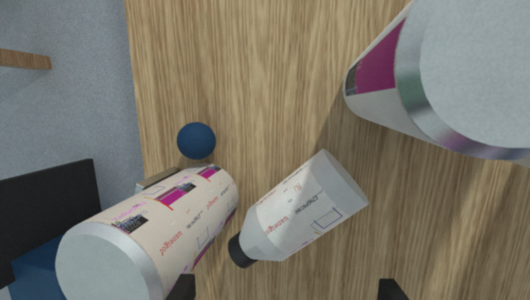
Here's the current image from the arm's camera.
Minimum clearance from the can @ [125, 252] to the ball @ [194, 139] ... 0.7 centimetres
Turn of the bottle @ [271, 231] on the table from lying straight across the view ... 43 deg
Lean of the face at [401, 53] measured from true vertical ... 45 deg
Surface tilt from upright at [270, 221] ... 61 deg
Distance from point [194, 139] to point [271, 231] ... 9.6 centimetres
